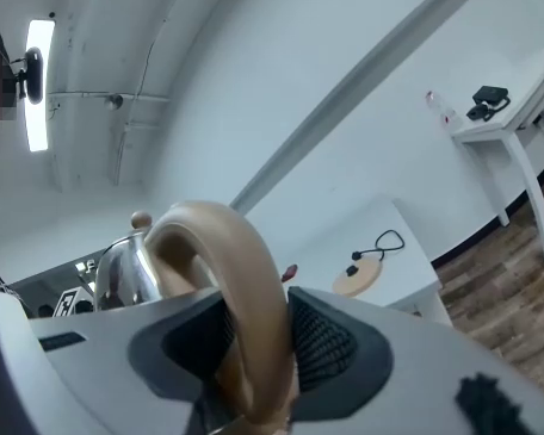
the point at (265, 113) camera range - 118.9 centimeters.
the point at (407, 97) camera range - 83.6 centimeters.
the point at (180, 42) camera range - 120.0 centimeters.
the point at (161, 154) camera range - 200.5 centimeters.
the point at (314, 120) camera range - 116.5 centimeters.
